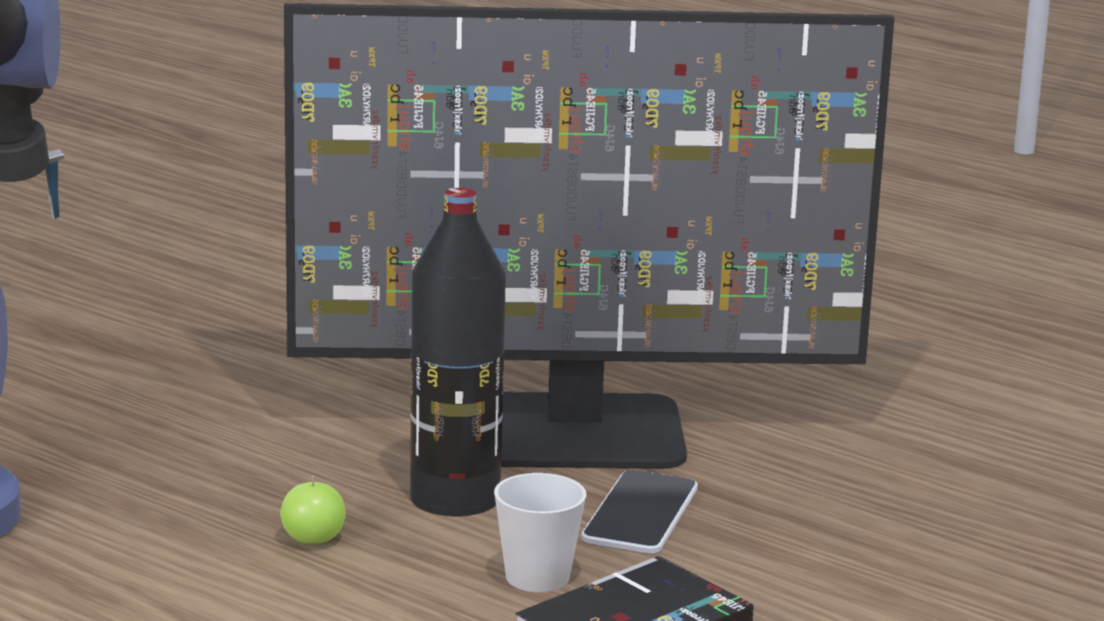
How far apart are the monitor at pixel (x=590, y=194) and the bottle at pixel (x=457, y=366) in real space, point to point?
around 0.25 m
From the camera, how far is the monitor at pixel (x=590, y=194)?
around 2.45 m
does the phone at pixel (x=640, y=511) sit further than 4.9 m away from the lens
no
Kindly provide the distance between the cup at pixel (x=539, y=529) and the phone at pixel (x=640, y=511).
around 0.20 m
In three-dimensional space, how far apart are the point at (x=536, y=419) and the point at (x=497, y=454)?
around 0.19 m
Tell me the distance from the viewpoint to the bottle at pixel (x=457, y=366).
around 2.31 m
